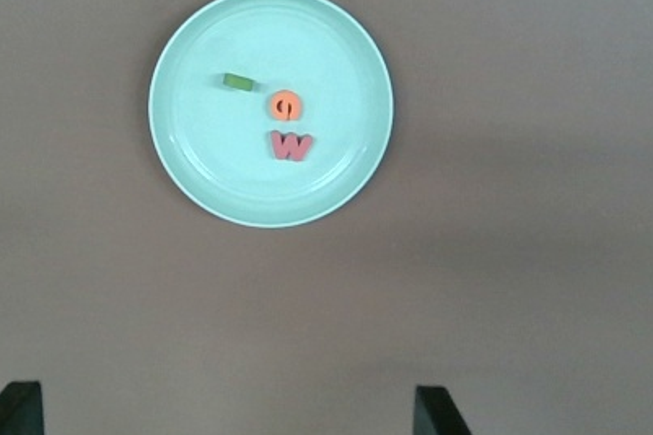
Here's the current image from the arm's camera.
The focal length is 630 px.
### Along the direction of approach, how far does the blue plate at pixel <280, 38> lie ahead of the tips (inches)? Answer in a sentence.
For the fingertips to be even with the blue plate at pixel <280, 38>, the arm must advance 14.5 in.

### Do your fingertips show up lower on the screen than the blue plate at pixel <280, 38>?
Yes.

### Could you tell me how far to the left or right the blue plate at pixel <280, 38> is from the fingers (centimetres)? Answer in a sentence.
In the left-right direction, the blue plate at pixel <280, 38> is displaced from the claw by 1.8 cm to the right.

